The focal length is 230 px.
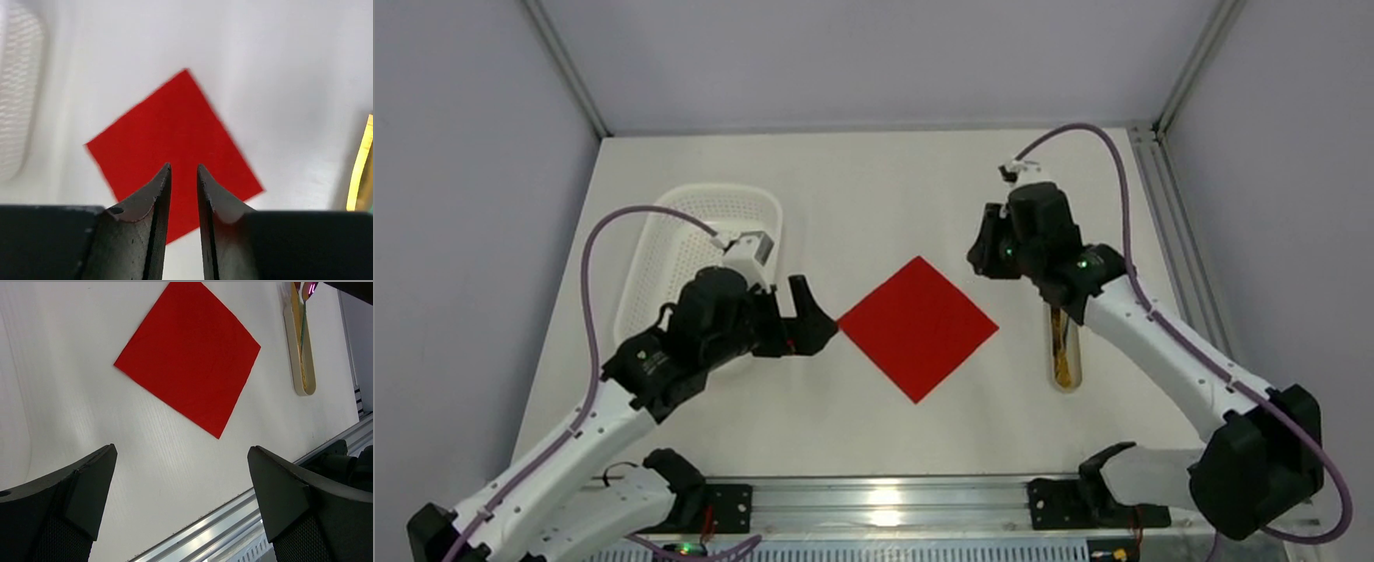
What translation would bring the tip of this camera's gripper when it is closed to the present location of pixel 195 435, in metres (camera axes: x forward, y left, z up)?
(0.211, -0.016, -0.001)

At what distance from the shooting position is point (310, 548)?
0.262 feet

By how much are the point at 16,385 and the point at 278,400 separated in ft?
1.390

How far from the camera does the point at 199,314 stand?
363 millimetres

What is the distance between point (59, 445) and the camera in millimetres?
268

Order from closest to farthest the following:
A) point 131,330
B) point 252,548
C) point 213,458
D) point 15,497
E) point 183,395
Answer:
point 15,497 → point 131,330 → point 183,395 → point 213,458 → point 252,548

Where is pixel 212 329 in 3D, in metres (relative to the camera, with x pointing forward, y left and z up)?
(0.376, -0.042, 0.154)

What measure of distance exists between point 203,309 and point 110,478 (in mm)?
324

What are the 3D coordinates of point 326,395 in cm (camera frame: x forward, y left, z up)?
(53.7, -33.0, 6.6)

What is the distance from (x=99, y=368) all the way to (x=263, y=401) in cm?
29.6

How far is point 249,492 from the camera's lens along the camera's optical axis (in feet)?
1.362

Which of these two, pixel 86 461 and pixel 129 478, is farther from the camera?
pixel 129 478

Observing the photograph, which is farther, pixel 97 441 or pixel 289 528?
pixel 97 441

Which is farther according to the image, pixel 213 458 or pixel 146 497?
pixel 213 458

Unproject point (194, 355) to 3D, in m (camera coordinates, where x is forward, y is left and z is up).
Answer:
(0.359, -0.012, 0.107)

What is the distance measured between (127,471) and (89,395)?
111mm

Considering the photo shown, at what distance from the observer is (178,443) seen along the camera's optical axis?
0.345m

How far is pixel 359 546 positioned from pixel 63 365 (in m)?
0.303

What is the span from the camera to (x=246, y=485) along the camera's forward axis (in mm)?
411

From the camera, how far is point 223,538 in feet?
1.265

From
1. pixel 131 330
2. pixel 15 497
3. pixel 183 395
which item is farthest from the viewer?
pixel 183 395

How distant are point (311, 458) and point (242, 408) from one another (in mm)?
221

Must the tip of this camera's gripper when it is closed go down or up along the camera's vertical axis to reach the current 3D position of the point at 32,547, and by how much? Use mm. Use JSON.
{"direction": "down", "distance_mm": 19}

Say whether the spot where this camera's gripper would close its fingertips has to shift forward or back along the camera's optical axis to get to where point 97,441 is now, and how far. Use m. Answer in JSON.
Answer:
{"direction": "forward", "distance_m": 0.139}

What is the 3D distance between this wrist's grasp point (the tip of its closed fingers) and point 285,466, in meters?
0.066

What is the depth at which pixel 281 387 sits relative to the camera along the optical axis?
45.8 cm

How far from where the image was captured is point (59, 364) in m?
0.268
